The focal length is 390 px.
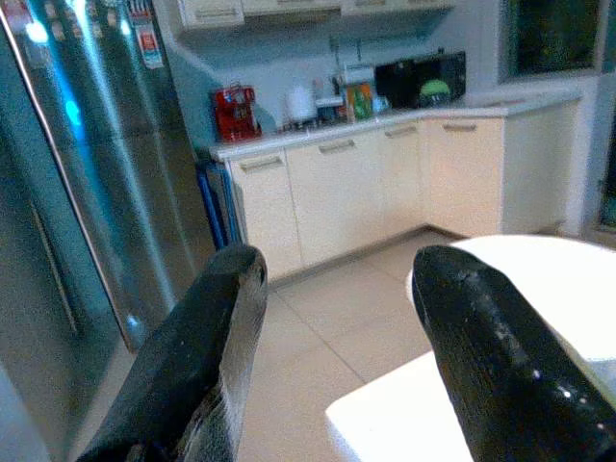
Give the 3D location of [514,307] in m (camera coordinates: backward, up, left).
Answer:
(-0.066, -0.014, -0.035)

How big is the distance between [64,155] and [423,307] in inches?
57.57

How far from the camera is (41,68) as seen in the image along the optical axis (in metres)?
1.195

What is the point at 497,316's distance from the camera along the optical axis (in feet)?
0.214

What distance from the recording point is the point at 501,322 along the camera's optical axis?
6.4cm

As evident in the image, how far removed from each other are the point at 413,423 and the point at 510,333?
24.7cm

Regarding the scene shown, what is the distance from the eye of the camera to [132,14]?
127.0 cm

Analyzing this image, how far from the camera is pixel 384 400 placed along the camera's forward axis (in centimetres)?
29.8

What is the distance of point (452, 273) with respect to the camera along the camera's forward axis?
8.0cm

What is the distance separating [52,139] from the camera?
1248mm

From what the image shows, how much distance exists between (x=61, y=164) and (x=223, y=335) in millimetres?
1467

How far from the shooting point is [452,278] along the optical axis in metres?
0.079

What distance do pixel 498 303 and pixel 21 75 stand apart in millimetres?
1511

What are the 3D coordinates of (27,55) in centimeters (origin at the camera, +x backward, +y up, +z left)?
(-117.2, 51.2, 84.3)

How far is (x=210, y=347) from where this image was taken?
0.062 m

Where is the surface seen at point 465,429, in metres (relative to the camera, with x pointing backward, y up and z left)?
(-0.075, -0.039, -0.030)
